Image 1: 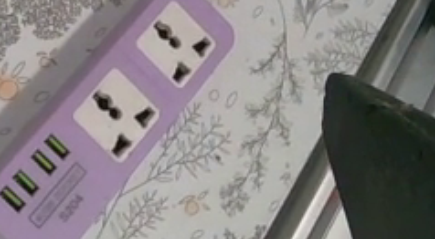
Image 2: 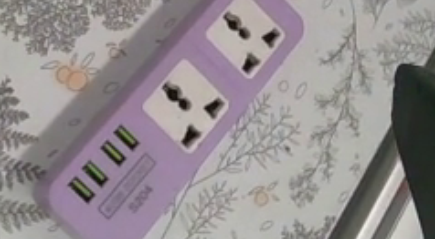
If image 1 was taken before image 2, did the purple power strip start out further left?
yes
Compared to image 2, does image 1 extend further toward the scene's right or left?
right
